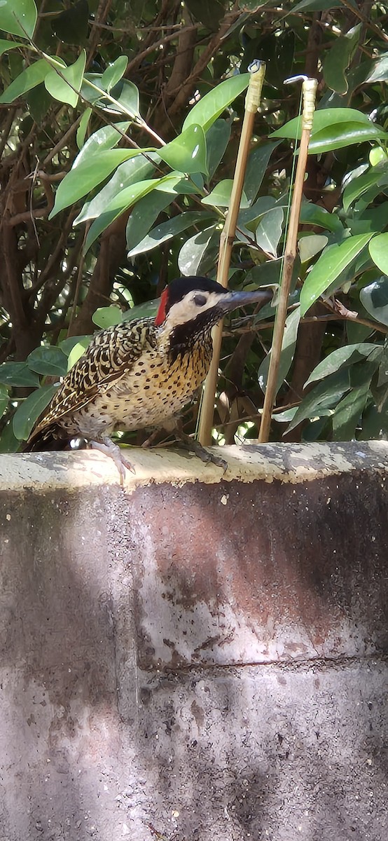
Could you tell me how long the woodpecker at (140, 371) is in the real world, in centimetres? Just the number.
27.1
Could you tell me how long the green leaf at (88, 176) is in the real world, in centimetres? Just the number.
9.0
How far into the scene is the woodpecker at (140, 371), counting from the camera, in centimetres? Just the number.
118.1
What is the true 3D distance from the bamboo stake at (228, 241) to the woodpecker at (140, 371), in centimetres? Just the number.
16.6
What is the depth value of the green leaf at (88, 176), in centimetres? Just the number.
103.2
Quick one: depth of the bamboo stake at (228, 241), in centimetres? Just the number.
108.1
